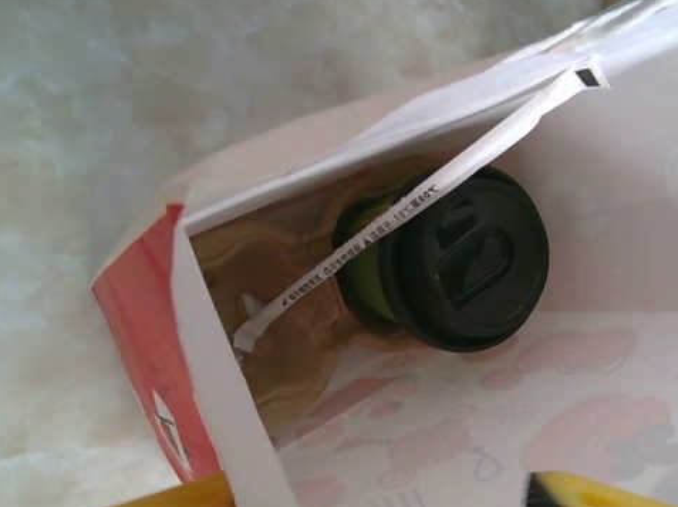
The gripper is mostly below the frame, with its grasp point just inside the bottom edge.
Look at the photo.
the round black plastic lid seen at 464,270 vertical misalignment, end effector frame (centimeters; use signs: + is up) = -2.7
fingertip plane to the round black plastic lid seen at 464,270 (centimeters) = 15.6
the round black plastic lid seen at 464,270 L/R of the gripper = right
